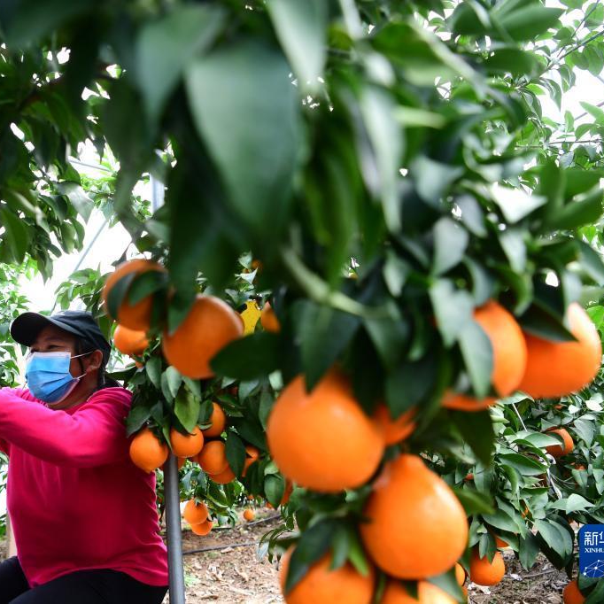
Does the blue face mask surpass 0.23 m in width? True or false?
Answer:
False
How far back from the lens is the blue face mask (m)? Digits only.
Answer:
2.25
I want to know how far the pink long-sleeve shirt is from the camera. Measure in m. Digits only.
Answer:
2.21
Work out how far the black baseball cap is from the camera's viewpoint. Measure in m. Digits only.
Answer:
2.29
